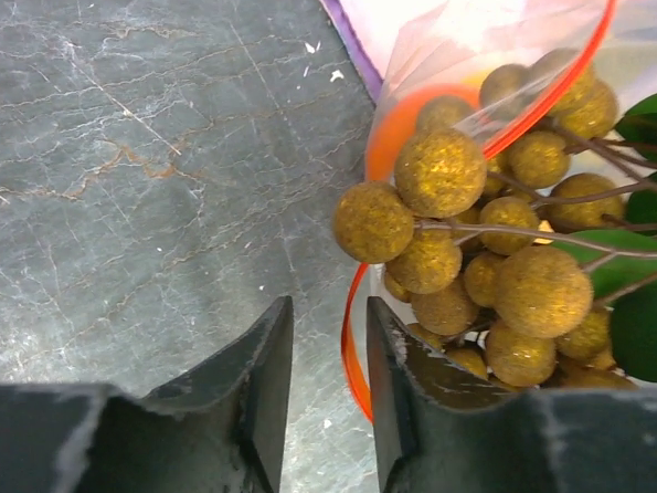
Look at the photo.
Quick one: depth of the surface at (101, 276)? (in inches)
The camera is 9.1 in from the surface at (101, 276).
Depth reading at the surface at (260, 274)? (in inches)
The depth is 10.4 in.
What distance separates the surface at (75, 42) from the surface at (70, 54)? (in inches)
roughly 0.3 in
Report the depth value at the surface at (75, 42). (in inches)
Close to 9.3 in.
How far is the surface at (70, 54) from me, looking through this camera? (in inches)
Approximately 9.2 in.
